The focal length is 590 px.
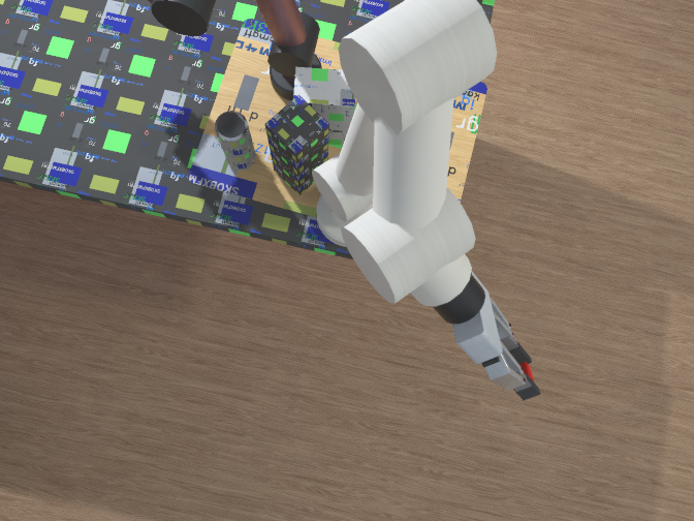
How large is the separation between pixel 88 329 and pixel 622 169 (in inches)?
69.81

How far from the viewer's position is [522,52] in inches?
80.78

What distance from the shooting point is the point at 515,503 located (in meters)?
1.72

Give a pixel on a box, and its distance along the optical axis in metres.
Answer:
(297, 143), 0.891 metres

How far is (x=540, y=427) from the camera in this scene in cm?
177.2

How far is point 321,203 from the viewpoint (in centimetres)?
103.6

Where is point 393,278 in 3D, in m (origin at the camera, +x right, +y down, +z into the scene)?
(0.043, 0.016, 0.545)

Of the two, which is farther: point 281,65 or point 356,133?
point 281,65

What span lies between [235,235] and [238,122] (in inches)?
36.67

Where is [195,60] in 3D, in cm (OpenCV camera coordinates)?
(-28.6, -37.8, 112.5)

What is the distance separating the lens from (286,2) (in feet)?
2.92

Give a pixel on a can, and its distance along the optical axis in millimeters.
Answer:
(235, 140), 952 millimeters

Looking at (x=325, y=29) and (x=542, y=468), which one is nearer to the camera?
(x=325, y=29)

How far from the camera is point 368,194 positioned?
2.808ft

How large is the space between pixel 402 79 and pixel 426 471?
1491mm

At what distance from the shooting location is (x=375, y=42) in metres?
0.46

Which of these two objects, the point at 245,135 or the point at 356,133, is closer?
the point at 356,133

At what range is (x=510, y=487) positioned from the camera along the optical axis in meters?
1.73

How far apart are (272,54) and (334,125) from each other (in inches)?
6.06
